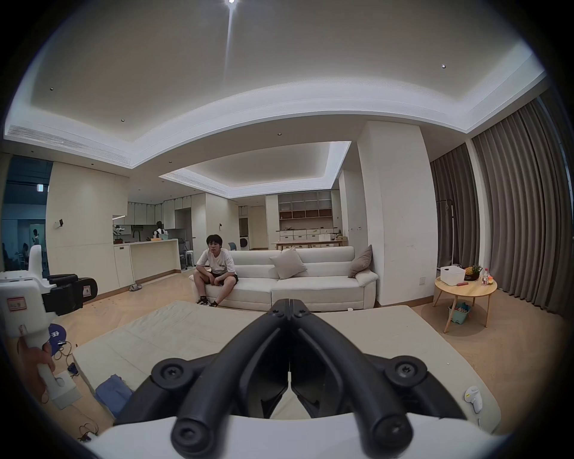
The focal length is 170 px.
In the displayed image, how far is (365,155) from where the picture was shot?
6.576 feet

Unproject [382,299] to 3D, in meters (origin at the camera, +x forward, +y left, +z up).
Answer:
(1.714, -1.138, -0.834)

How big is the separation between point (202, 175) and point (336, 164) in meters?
3.621

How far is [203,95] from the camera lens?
1538 mm

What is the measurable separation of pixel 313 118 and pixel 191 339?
2381 mm

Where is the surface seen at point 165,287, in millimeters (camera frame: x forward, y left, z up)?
(2931, 2616, -1259)

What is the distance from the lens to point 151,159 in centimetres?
210.4

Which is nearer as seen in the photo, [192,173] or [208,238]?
[208,238]

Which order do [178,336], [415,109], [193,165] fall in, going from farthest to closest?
[193,165], [415,109], [178,336]

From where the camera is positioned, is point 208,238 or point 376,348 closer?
point 376,348

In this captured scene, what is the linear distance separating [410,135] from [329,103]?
113.1 centimetres

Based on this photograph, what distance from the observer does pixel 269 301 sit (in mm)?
2081

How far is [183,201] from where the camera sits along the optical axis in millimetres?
5217

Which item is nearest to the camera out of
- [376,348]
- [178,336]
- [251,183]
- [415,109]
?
[376,348]

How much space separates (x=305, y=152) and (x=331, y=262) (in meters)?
2.365

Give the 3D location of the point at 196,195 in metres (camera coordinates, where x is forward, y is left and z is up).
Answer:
(5.113, 3.013, 1.139)

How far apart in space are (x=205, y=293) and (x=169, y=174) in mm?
2869

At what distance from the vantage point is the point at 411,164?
5.303ft

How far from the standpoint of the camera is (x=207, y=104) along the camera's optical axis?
5.697 ft

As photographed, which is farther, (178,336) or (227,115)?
(227,115)

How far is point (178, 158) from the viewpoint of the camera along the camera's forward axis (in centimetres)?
233.6

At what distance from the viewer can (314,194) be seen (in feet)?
18.855

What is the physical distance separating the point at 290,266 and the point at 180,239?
4590mm
